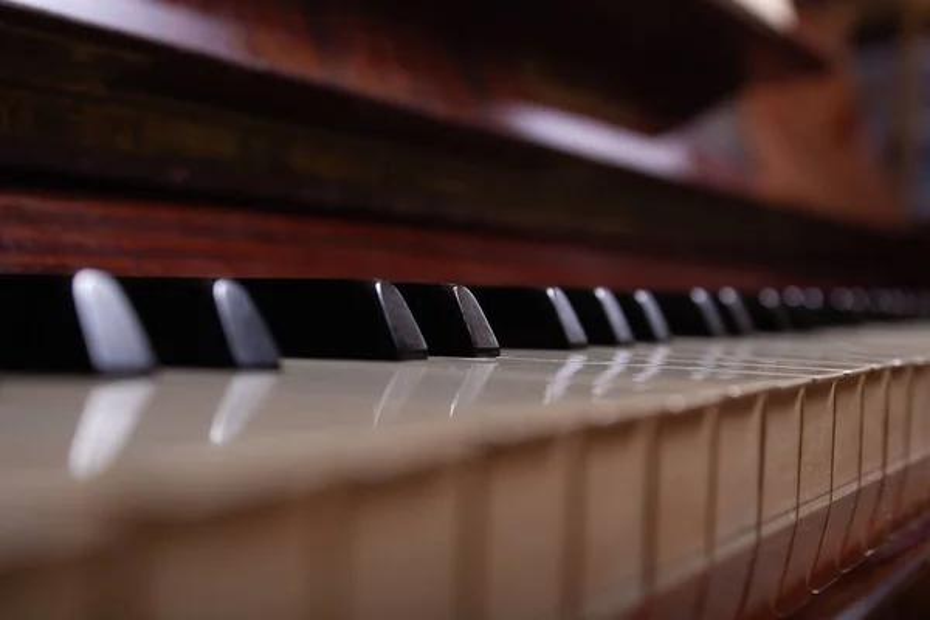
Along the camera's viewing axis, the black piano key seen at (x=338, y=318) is 25.2 centimetres out.
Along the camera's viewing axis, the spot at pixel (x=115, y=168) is 29.2 centimetres out.
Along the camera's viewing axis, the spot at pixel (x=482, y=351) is 26.1 centimetres out.
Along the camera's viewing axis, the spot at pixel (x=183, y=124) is 30.8 centimetres out.
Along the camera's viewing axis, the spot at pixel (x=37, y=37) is 26.7 centimetres out.
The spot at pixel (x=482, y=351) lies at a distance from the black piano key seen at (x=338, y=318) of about 2.4 centimetres.
